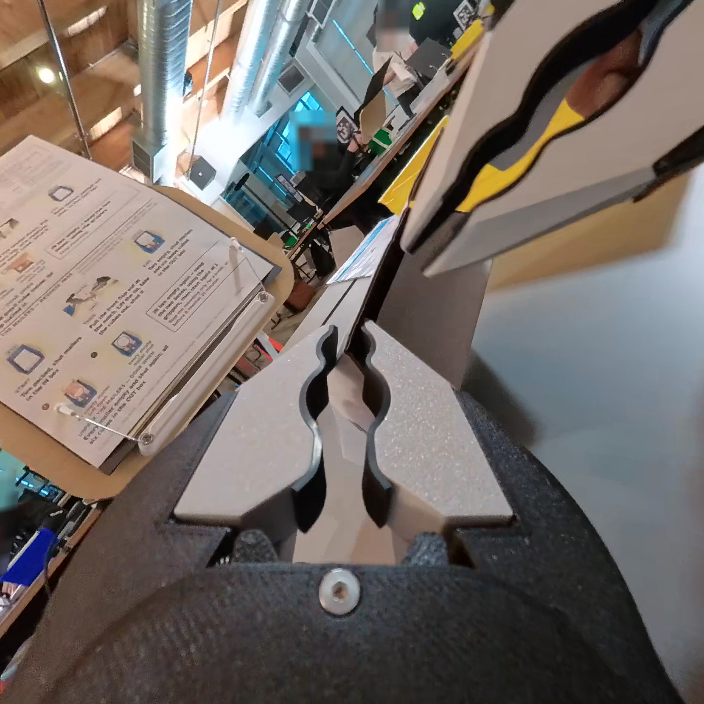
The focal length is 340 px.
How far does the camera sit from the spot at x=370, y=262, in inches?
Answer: 28.4 inches
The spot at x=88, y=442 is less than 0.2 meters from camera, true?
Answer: No
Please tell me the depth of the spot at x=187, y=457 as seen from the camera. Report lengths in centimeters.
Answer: 7.5 centimeters
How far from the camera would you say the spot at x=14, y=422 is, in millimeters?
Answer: 322 millimeters
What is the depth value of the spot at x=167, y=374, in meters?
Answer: 0.354 meters
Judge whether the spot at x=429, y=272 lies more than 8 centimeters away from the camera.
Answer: Yes
